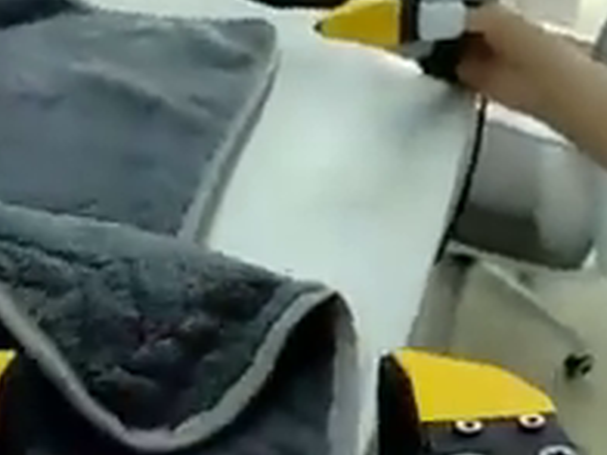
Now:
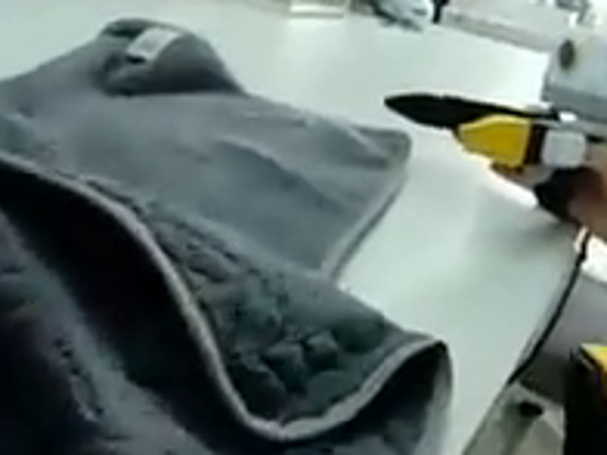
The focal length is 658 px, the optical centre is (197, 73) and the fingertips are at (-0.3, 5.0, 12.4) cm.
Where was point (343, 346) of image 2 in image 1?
[222, 317]
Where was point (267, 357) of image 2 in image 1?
[132, 366]
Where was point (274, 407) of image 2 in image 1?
[155, 413]
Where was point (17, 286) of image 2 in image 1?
out of view
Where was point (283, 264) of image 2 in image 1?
[134, 241]
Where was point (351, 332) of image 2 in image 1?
[227, 302]
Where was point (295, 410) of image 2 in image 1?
[182, 408]
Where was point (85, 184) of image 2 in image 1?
out of view
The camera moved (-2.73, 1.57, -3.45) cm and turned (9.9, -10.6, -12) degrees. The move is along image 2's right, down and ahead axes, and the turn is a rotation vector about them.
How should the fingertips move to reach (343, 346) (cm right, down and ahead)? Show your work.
Match in image 1: (222, 317)
Lens distortion: too large to triangulate
Depth ~ 20.7 cm
Right of the camera ~ 5.0 cm
Down from the camera ~ 9.3 cm
From the fingertips = (right, down, depth) - fingertips = (5.0, 9.3, 20.7) - (-0.3, 5.0, 12.4) = (5.3, 4.3, 8.3) cm
Between the fingers? no
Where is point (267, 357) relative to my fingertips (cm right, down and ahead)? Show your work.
Match in image 1: (132, 366)
Lens distortion: large, but it has little effect on this depth
Corrected for the turn = (132, 366) rotated by (-9.9, 10.6, 12) degrees = (176, 501)
Shift in y = 501 - 357 = 144 px
Pixels from centre = 501 - 73 = 428 px
Depth = (focal length * move down - pixels from centre * move ahead) / shift = (658 * 1.57 - 428 * (-3.45)) / 144 = (1033.06 - (-1476.6)) / 144 = 2509.66 / 144 = 17.4 cm
Right of the camera ~ 2.0 cm
Down from the camera ~ 8.1 cm
From the fingertips = (right, down, depth) - fingertips = (2.0, 8.1, 17.4) - (-0.3, 5.0, 12.4) = (2.3, 3.1, 5.0) cm
Between the fingers? no
